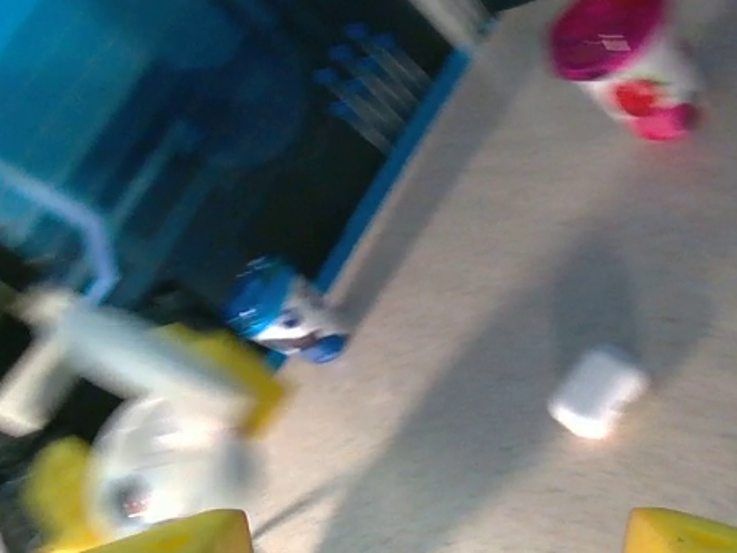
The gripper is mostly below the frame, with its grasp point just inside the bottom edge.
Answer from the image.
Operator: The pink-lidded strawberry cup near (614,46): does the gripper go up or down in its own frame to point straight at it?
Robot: Move the gripper up.
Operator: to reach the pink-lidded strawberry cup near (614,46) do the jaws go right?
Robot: Yes.
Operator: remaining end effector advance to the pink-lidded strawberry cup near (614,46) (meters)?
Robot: Something like 0.39 m.
